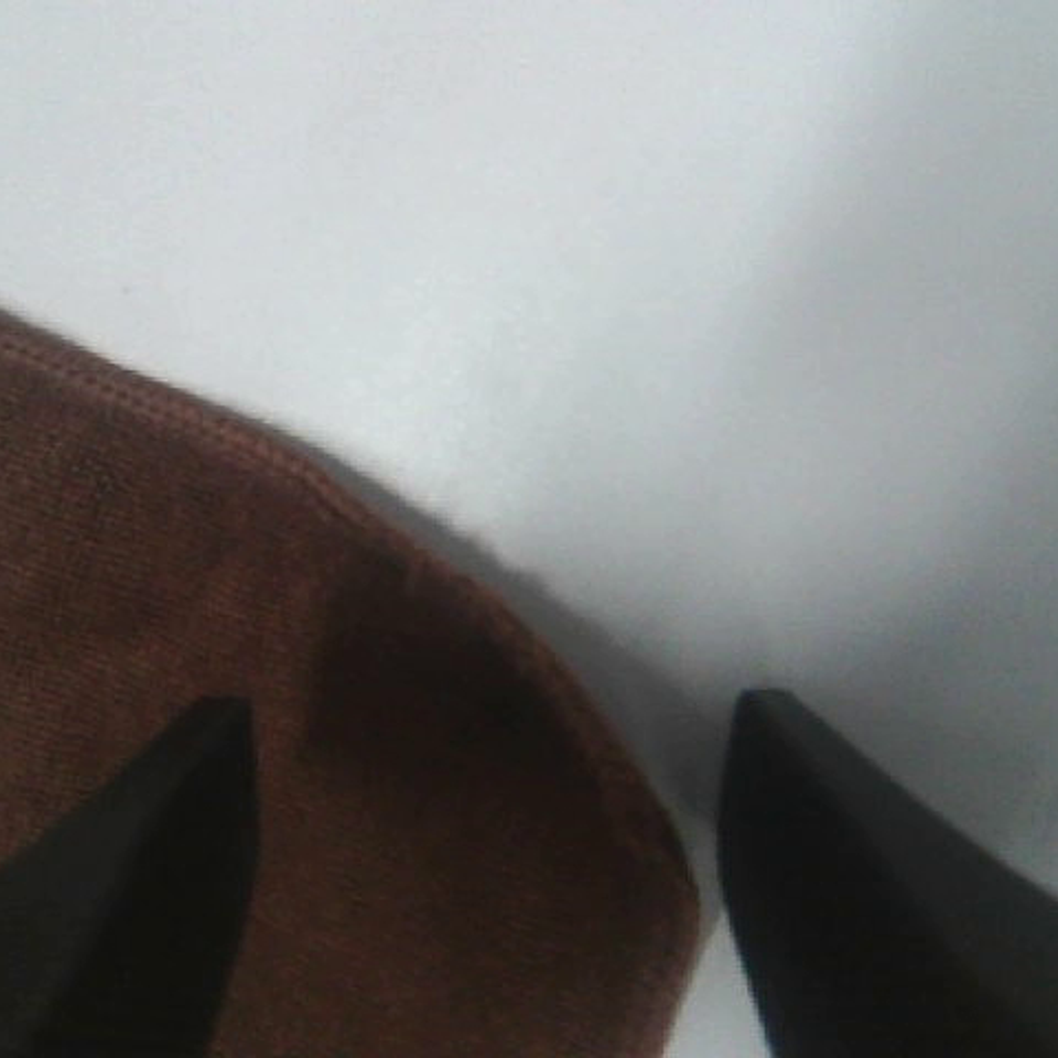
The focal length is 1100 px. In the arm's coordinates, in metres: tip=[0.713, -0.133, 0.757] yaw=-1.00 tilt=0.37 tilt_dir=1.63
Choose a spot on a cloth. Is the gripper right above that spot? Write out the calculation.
Cloth: pixel (111, 618)
Going straight down, the gripper lands at: (528, 719)
Gap right in the image ≈ -0.057 m
Gap up in the image ≈ 0.008 m
Image right, in the arm's axes = (cos(yaw), sin(yaw)) = (cos(-1.00), sin(-1.00)) = (0.540, -0.841)
Image up, in the arm's axes = (-sin(yaw), cos(yaw)) = (0.841, 0.540)
Move = gap right * image right + gap up * image up = -0.057 * (0.540, -0.841) + 0.008 * (0.841, 0.540) = (-0.024, 0.052) m
Target = tip + move = (0.713, -0.133) + (-0.024, 0.052) = (0.689, -0.081) m
Length of the move = sqrt((-0.024)^2 + 0.052^2) = 0.057 m
Lined up (within 0.02 m)? 0.057 >= 0.02, so no
